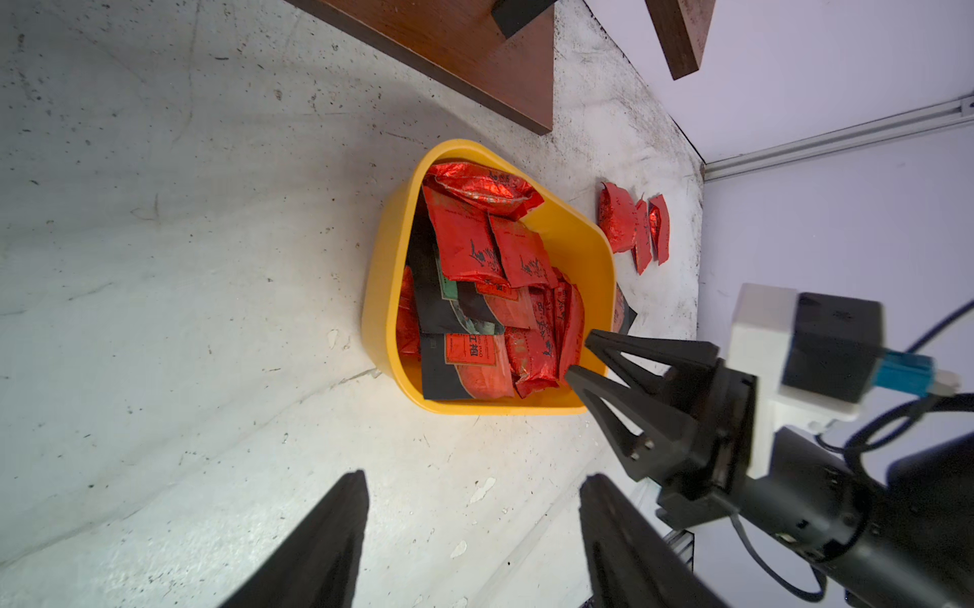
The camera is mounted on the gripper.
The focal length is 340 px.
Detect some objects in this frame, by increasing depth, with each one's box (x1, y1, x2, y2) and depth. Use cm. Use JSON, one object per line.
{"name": "red foil packet", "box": [422, 186, 505, 282], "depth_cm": 21.4}
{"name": "red foil packet", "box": [396, 266, 420, 358], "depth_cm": 22.0}
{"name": "black and red packet", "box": [421, 334, 515, 401], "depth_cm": 22.1}
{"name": "red foil packet", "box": [425, 161, 544, 219], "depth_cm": 23.6}
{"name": "brown wooden board", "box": [289, 0, 554, 134], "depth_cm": 27.7}
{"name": "red foil packet", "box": [489, 216, 558, 288], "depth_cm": 27.7}
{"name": "red foil packet", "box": [504, 327, 558, 398], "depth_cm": 27.8}
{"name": "yellow plastic bin", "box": [362, 139, 616, 415], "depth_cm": 35.1}
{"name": "red foil packet", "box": [598, 182, 637, 253], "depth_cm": 44.1}
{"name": "red foil packet", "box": [633, 200, 653, 275], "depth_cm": 52.8}
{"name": "red foil packet", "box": [649, 195, 670, 264], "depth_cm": 57.2}

